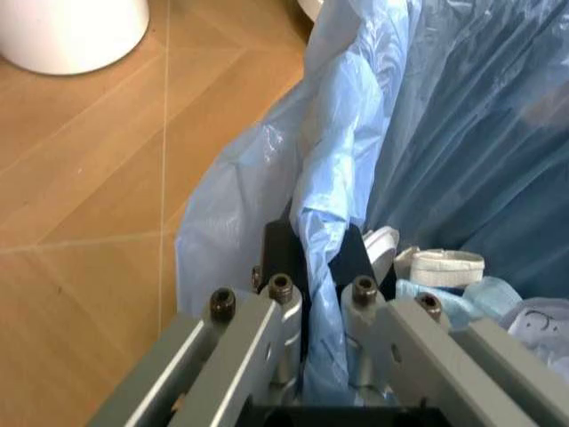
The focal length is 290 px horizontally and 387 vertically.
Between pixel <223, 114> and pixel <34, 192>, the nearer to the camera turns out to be pixel <34, 192>.
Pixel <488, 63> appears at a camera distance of 0.170 m.
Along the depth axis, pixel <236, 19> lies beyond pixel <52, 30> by 0.243 m.
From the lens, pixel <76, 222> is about 0.475 m away.
